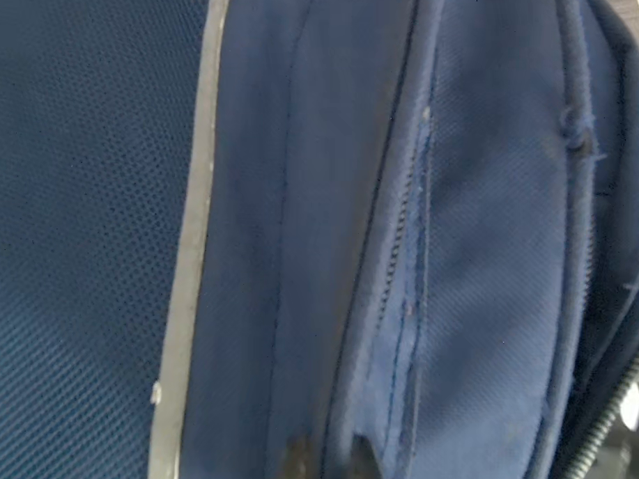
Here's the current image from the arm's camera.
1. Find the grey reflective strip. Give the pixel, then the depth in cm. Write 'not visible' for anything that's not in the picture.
(196, 165), 12 centimeters
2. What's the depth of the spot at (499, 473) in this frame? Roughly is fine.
about 10 centimeters
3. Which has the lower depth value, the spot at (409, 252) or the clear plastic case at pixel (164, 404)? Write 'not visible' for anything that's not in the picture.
not visible
